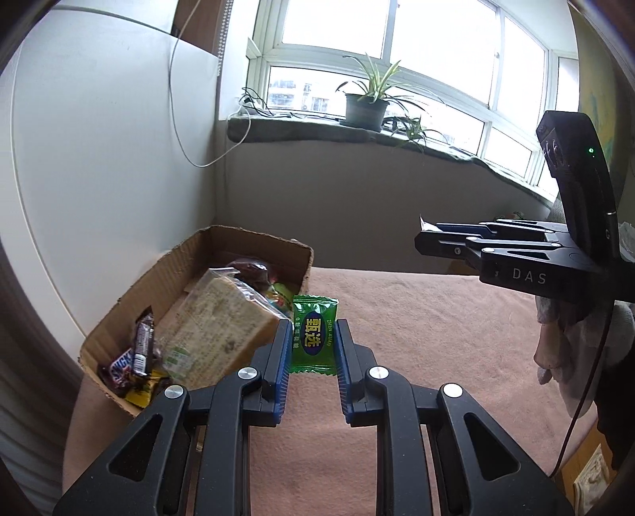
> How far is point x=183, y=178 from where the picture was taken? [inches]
Close to 18.5 in.
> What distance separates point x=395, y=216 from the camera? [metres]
It's 0.801 m away.
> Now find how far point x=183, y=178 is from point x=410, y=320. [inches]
approx 20.8 in
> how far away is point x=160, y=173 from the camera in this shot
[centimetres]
Close to 36.1 cm.
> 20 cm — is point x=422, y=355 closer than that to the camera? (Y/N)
N
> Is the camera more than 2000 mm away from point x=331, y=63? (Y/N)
N
